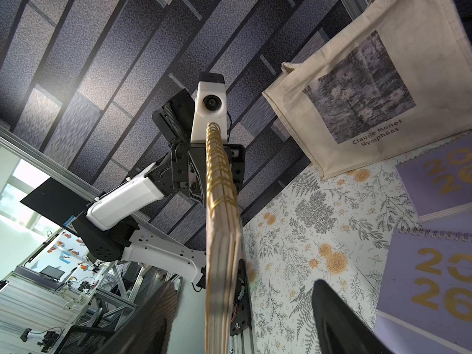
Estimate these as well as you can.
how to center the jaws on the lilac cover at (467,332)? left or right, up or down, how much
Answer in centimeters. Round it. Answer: Pointing the fingers straight at the lilac cover at (467,332) calls for a shift of 28 centimetres right and 18 centimetres down.
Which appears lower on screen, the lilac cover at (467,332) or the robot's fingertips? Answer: The lilac cover at (467,332) is lower in the image.
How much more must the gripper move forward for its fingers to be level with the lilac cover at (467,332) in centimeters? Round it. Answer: For the fingertips to be even with the lilac cover at (467,332), the arm must advance 8 centimetres.
